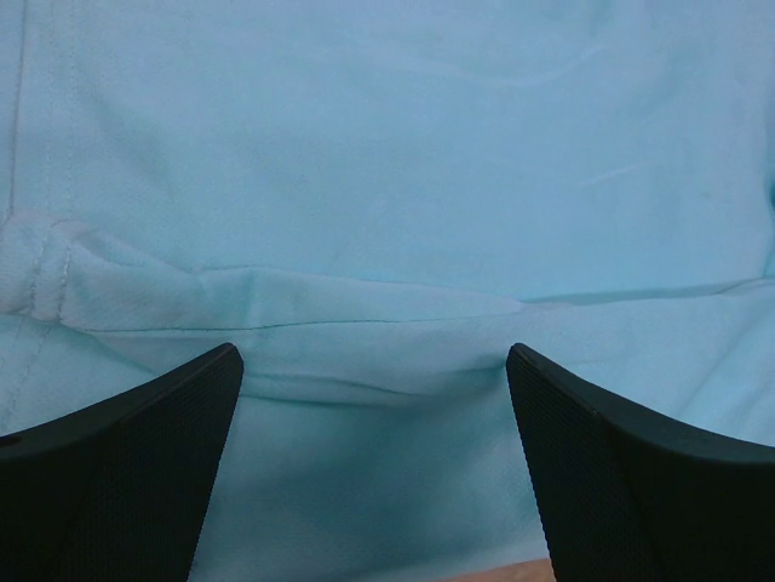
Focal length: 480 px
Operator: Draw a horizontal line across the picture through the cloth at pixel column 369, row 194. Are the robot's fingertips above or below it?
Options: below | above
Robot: below
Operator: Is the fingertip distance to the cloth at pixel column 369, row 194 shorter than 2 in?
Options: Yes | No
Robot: No
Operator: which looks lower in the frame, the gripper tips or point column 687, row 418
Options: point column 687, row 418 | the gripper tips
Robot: point column 687, row 418
